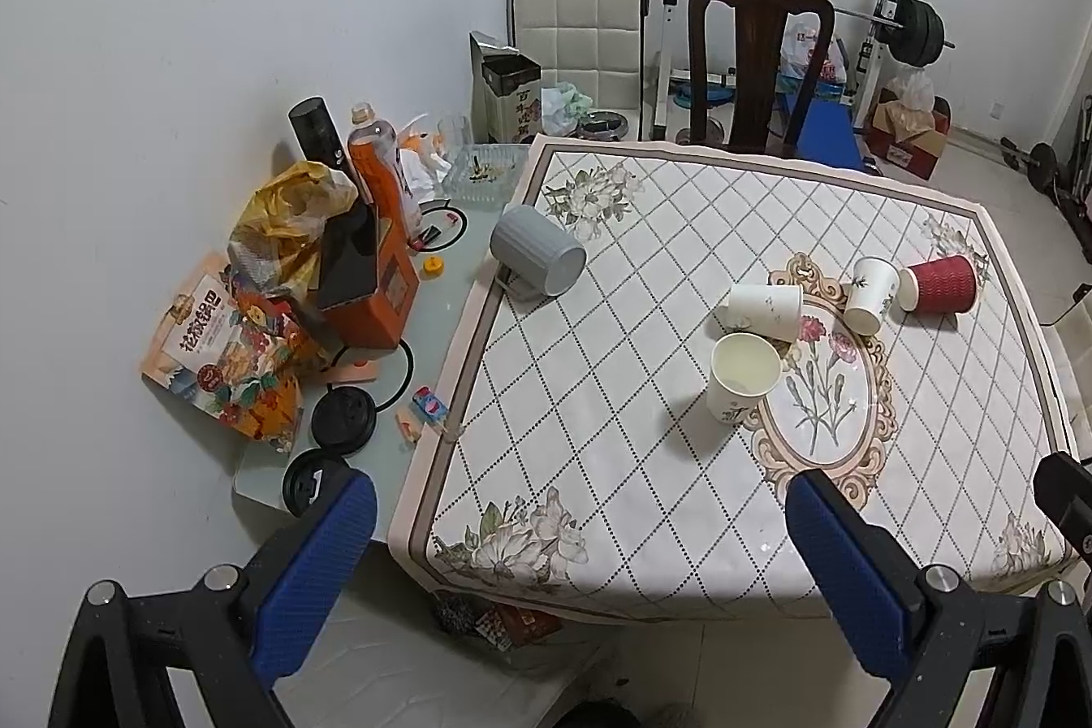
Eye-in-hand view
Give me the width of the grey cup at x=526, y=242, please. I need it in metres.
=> 0.078 m
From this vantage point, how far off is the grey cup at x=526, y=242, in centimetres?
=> 60.3 cm
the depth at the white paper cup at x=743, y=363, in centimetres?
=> 47.5 cm
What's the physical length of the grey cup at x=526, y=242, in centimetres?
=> 12.3 cm
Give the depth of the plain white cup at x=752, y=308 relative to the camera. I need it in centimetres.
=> 55.8 cm
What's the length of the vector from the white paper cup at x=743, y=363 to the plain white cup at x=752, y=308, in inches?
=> 4.3 in
